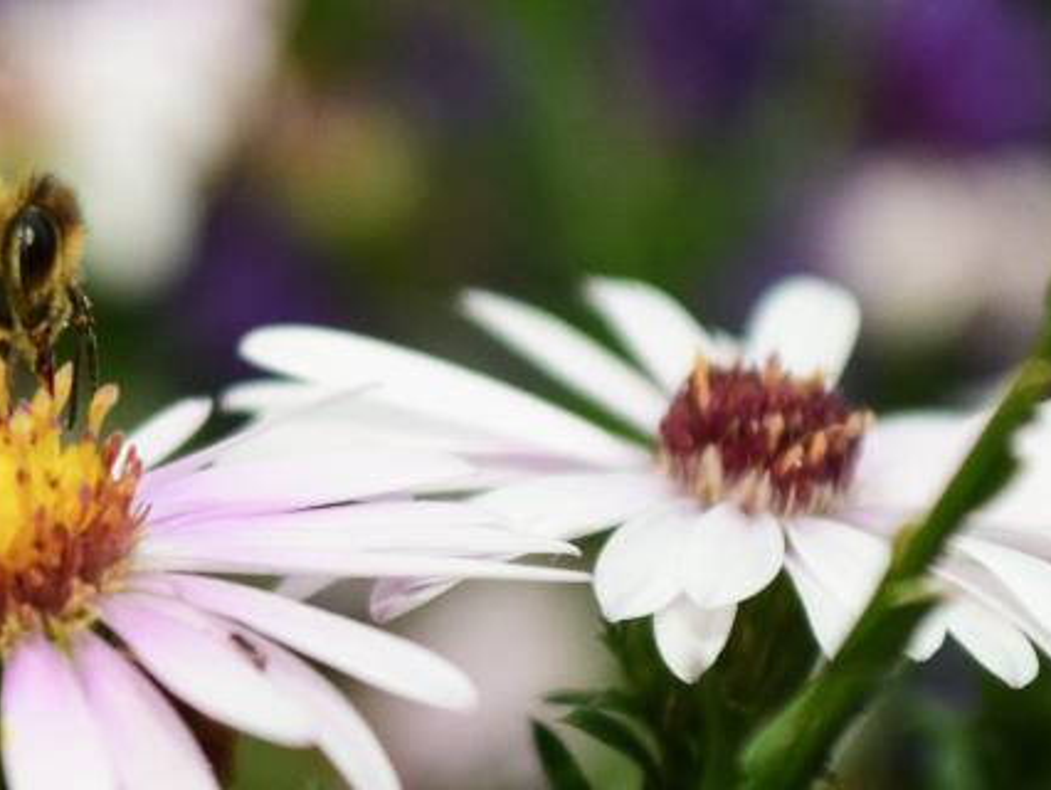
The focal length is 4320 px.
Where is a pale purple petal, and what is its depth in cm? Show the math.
Pixel: (331, 564)
Opposite edges: (134, 559), (583, 573)
Size in the image = √((583 - 134)² + (573 - 559)²) = 449 px
True size ≈ 1.0 cm
Depth = focal length · true size / size in the image = 4320 · 1.0 / 449 = 9.6 cm
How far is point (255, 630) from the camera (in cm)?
9.3
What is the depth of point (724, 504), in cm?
10.6
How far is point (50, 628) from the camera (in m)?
0.10
